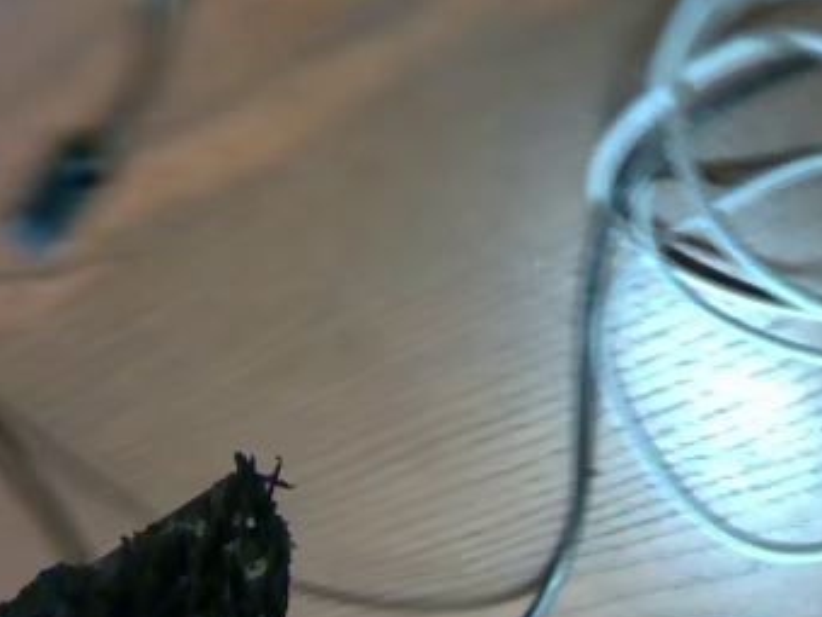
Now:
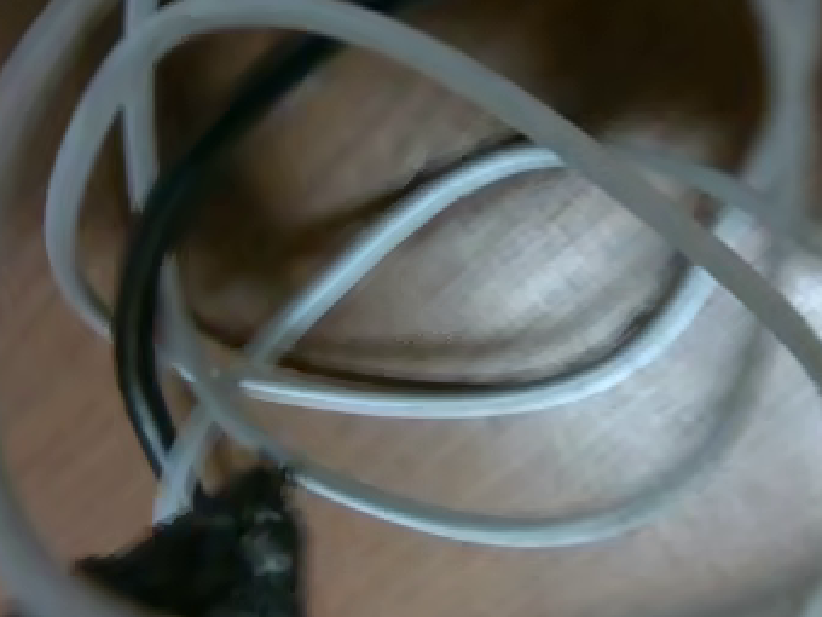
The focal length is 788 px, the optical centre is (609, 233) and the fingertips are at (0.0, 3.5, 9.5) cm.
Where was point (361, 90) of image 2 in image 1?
[780, 97]
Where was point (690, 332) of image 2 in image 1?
out of view
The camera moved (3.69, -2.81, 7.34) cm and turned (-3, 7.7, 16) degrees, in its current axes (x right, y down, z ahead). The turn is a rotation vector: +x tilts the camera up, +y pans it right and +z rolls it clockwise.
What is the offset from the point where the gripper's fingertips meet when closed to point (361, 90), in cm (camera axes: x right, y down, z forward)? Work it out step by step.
Match in image 1: (780, 97)
Lens distortion: small
With the camera's turn undone = (780, 97) rotated by (3, -7.7, -16) degrees = (625, 30)
Shift in x = 625 - 361 = 264 px
Pixels from centre = 625 - 609 = 16 px
Depth = (focal length * move right - pixels from centre * move ahead) / shift = (788 * 3.69 - 16 * 7.34) / 264 = (2907.72 - 117.44) / 264 = 2790.28 / 264 = 10.6 cm
Right of the camera = (x - centre x) * depth / focal length = (361 - 609) * 10.6 / 788 = -3.3 cm
Down from the camera = (y - centre y) * depth / focal length = (90 - 233) * 10.6 / 788 = -1.9 cm
Offset = (right, down, depth) - fingertips = (-3.3, -1.9, 10.6) - (0.0, 3.5, 9.5) = (-3.3, -5.4, 1.1) cm
Would the fingertips close on that exact spot? no
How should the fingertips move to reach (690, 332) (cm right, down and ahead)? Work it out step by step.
Match in image 1: out of view, so can't triangulate
Depth ~ 12.3 cm
Right of the camera = (x - centre x) * depth / focal length = (690 - 609) * 12.3 / 788 = 1.3 cm
Down from the camera = (y - centre y) * depth / focal length = (332 - 233) * 12.3 / 788 = 1.5 cm
Offset = (right, down, depth) - fingertips = (1.3, 1.5, 12.3) - (0.0, 3.5, 9.5) = (1.3, -2.0, 2.8) cm
Would the fingertips close on that exact spot? no
